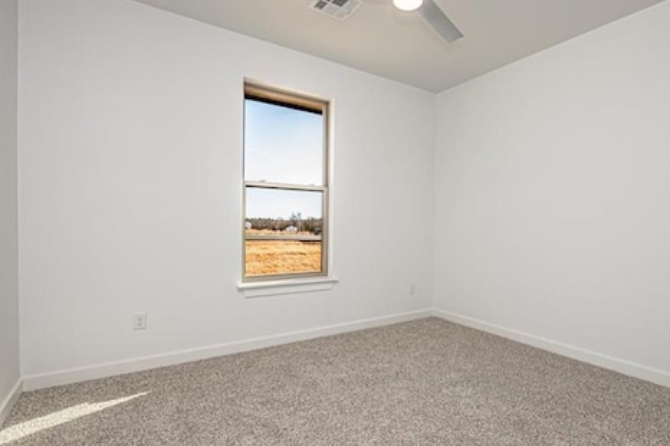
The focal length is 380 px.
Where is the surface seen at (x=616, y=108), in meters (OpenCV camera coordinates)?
(2.11, -0.85, 2.64)

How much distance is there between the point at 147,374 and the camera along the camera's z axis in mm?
2726

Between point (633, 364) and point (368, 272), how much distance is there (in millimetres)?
2306

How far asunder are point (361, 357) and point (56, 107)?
2.67 meters

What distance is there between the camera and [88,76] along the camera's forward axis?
2.70m

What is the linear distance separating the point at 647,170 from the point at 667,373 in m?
1.38

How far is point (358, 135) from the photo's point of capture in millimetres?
3818

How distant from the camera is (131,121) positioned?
282cm

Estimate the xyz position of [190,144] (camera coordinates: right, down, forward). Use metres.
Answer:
(-1.07, -0.59, 3.01)

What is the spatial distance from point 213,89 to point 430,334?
285cm

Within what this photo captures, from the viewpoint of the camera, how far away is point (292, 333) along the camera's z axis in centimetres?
341

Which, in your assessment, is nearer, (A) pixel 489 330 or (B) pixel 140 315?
(B) pixel 140 315

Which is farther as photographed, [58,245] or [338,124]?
[338,124]

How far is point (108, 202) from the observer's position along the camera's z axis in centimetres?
274

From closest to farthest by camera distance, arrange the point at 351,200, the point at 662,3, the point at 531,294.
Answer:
the point at 662,3 < the point at 531,294 < the point at 351,200

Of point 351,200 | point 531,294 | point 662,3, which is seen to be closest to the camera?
point 662,3

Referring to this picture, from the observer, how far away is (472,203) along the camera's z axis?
3.82 meters

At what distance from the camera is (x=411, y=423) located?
1935 millimetres

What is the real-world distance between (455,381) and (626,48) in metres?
2.68

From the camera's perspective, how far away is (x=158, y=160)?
2.90 metres

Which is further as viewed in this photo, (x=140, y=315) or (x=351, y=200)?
(x=351, y=200)

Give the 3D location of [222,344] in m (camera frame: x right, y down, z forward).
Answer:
(-0.87, 0.97, 3.09)

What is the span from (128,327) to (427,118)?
3.48m
